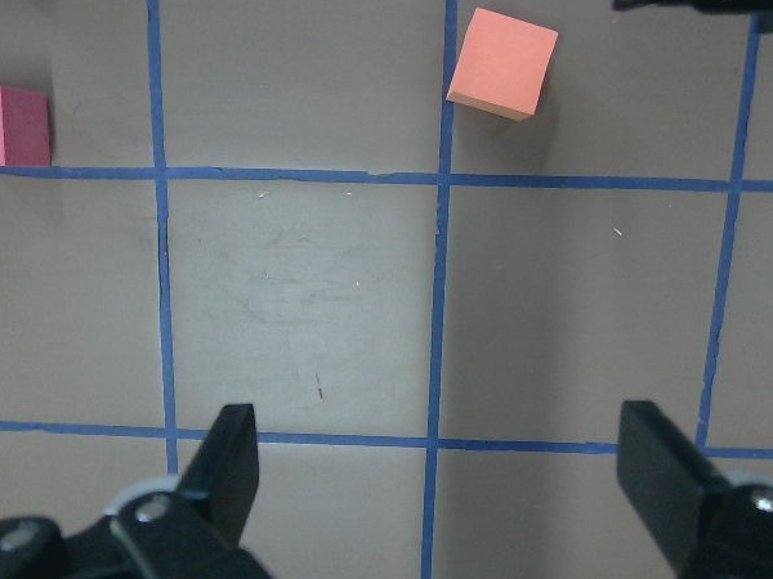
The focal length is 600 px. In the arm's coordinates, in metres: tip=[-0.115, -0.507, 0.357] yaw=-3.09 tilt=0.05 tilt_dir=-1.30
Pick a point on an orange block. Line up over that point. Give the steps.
Orange block: pixel (506, 50)
Where the gripper would land: (420, 246)
Gap right in the picture ≈ 0.062 m
Gap up in the picture ≈ 0.146 m
Picture right, in the arm's axes = (cos(yaw), sin(yaw)) = (cos(-3.09), sin(-3.09)) = (-0.999, -0.052)
Picture up, in the arm's axes = (-sin(yaw), cos(yaw)) = (0.052, -0.999)
Move = gap right · picture right + gap up · picture up = 0.062 · (-0.999, -0.052) + 0.146 · (0.052, -0.999) = (-0.054, -0.149) m
New position = tip + move = (-0.115, -0.507) + (-0.054, -0.149) = (-0.169, -0.656) m
Distance to move = √((-0.054)² + (-0.149)²) = 0.158 m
Lined up before the move (within 0.02 m)? 0.158 ≥ 0.02, so no
